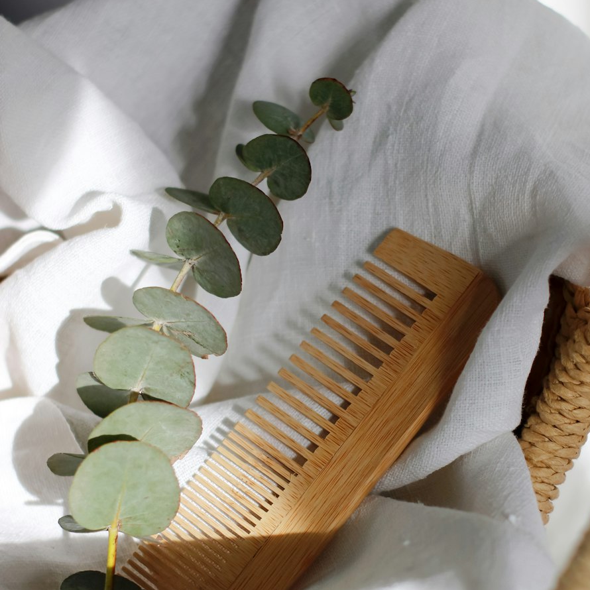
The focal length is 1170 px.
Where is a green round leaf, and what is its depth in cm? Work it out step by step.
Pixel: (150, 427)
Opposite edges: (95, 426), (202, 428)
Span in the image = √((202 − 95)² + (428 − 426)²) = 107 px
Actual span ≈ 3.2 cm
Distance from the camera = focal length × actual span / span in the image = 1170 × 3.2 / 107 = 35.0 cm
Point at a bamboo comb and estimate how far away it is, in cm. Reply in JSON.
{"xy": [319, 434], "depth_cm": 39.7}
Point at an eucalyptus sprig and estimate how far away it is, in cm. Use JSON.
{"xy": [166, 352], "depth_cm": 35.7}
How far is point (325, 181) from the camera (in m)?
0.44
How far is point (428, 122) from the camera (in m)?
0.41
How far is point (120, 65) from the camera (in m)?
0.47
